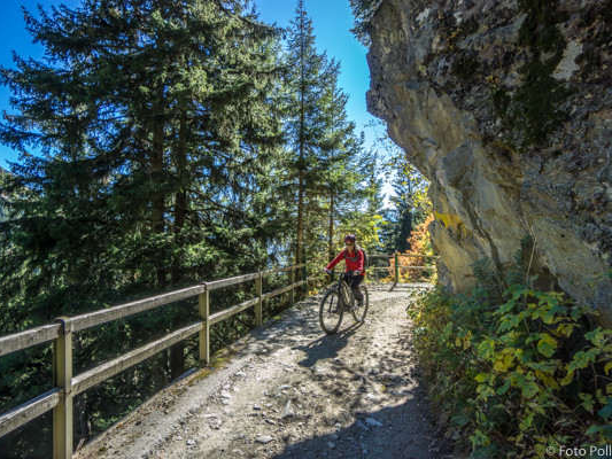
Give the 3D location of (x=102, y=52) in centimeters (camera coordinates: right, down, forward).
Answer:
(-522, -455, 832)

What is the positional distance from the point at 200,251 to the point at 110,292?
2.32 metres

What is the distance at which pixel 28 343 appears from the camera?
2291mm

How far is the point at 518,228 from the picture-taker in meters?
3.62

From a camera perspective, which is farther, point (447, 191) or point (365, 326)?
point (365, 326)

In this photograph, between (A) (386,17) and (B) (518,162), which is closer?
(B) (518,162)

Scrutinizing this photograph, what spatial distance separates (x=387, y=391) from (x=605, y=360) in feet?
8.03

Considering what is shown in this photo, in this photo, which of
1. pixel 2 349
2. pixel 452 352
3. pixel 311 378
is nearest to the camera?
pixel 2 349

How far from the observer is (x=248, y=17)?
9.85 meters

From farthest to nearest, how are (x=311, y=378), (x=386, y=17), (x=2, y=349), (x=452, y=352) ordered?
(x=386, y=17) → (x=311, y=378) → (x=452, y=352) → (x=2, y=349)

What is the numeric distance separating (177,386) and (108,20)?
9243 millimetres

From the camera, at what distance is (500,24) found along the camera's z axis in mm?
3465

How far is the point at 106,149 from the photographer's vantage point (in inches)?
341

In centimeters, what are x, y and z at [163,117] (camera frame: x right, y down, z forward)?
(-354, -278, 810)

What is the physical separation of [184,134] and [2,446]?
8.68 meters

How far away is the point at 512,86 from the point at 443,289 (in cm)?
378

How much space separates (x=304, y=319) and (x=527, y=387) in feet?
21.1

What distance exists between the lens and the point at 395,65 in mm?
5535

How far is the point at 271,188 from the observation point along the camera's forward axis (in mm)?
12447

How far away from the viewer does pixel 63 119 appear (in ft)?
26.4

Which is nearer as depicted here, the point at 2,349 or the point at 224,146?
the point at 2,349

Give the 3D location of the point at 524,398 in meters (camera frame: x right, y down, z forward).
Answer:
(1.63, 1.27, 2.54)

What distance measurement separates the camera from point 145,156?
9.19 metres
